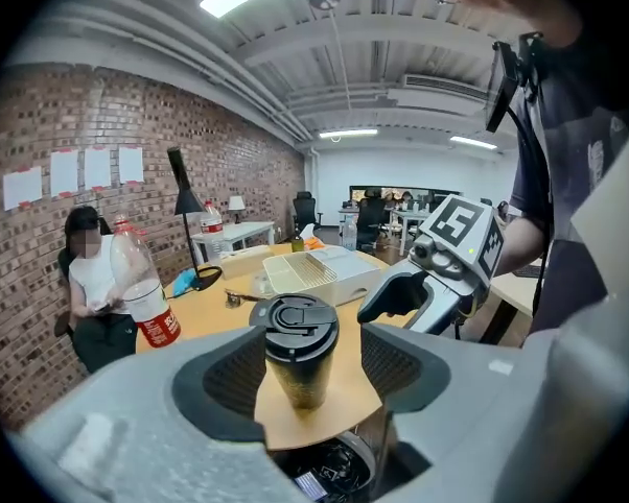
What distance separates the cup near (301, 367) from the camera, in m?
0.123 m.

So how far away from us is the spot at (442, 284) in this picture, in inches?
5.8 in.

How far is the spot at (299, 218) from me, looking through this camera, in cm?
338.9 cm.

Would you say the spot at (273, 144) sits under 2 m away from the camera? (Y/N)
N.

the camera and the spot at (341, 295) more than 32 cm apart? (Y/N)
Y.

